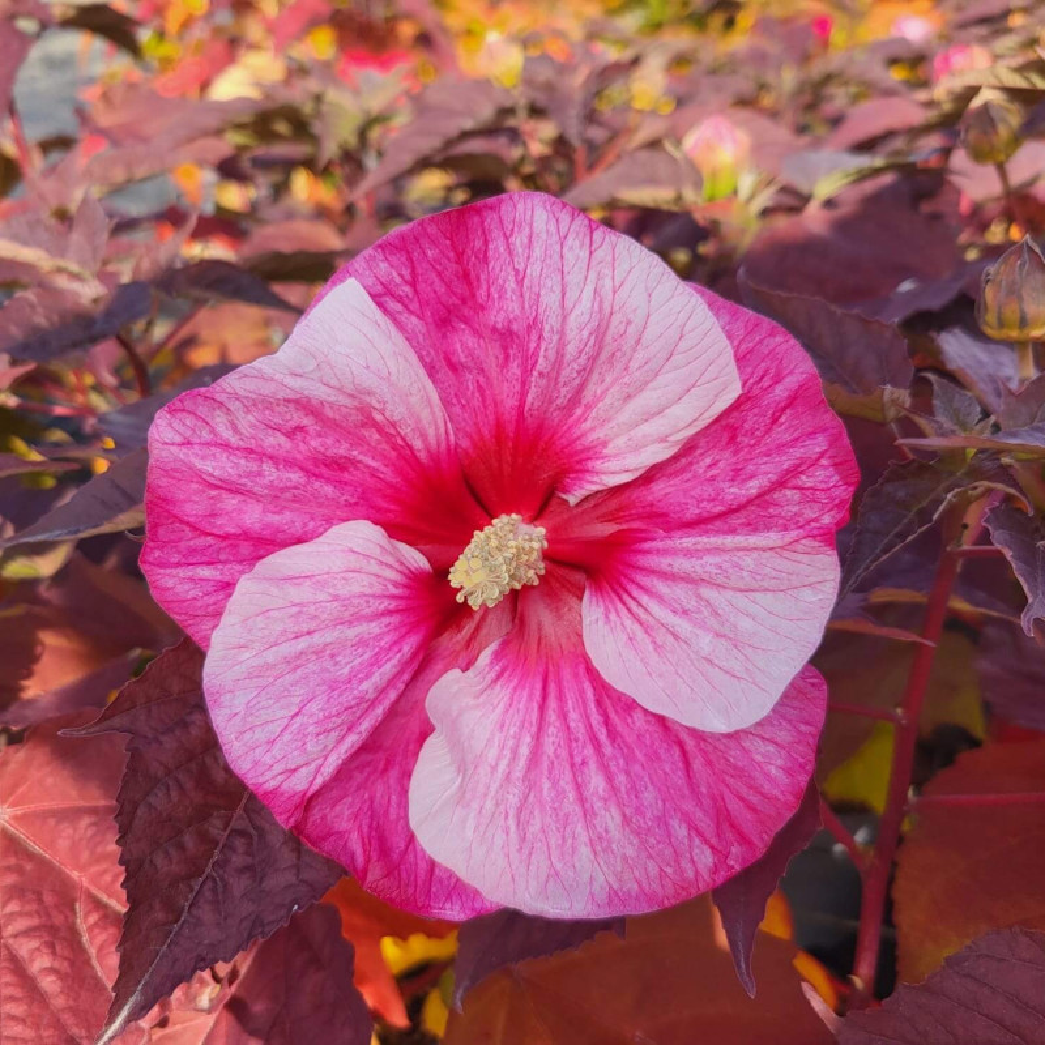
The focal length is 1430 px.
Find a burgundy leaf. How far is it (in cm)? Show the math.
Location: (862, 252)
Edges: (750, 250), (962, 260)
Span in pixels = sqrt((962 - 750)**2 + (260 - 250)**2) = 212 px
Actual span ~ 9.2 cm
Depth = focal length * actual span / span in pixels = 1430 * 9.2 / 212 = 62.1 cm
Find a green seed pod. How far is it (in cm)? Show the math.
Location: (992, 127)
Edges: (985, 162), (998, 92)
Span in pixels = sqrt((998 - 985)**2 + (162 - 92)**2) = 71 px
Actual span ~ 2.8 cm
Depth = focal length * actual span / span in pixels = 1430 * 2.8 / 71 = 56.4 cm
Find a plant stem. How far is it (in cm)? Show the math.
Location: (903, 768)
Edges: (856, 1003), (977, 502)
Span in pixels = sqrt((977 - 856)**2 + (1003 - 502)**2) = 515 px
Actual span ~ 16.3 cm
Depth = focal length * actual span / span in pixels = 1430 * 16.3 / 515 = 45.3 cm
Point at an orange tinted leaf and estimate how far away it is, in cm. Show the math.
Location: (369, 943)
Edges: (354, 879), (401, 1026)
Span in pixels = sqrt((401 - 354)**2 + (1026 - 879)**2) = 154 px
Actual span ~ 5.4 cm
Depth = focal length * actual span / span in pixels = 1430 * 5.4 / 154 = 50.1 cm
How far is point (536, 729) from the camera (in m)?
0.38
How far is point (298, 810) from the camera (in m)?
0.38
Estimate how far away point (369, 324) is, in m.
0.37
